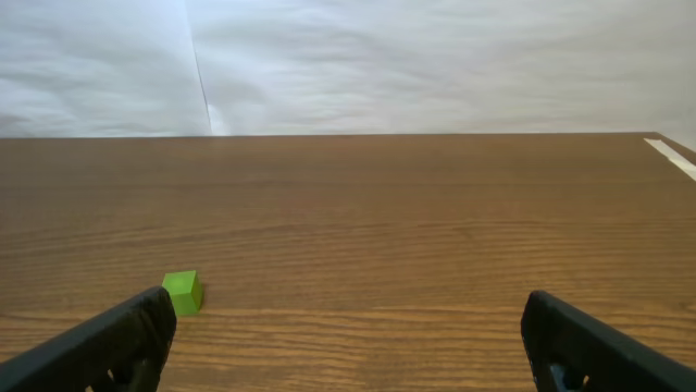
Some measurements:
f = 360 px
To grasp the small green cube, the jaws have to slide left.
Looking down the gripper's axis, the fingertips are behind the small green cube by 12.4 cm.
